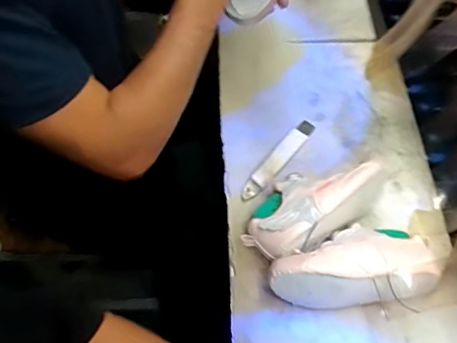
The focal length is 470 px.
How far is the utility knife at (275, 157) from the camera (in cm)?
67.8
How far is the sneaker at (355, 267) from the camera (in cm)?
56.7
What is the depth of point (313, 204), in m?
0.574
